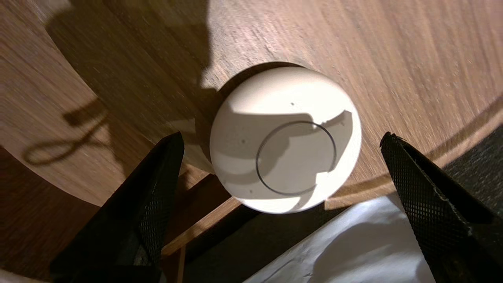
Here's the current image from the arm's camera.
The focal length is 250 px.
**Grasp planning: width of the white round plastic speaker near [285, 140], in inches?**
4.1 inches.

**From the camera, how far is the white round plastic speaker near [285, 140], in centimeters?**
16.8 centimeters.

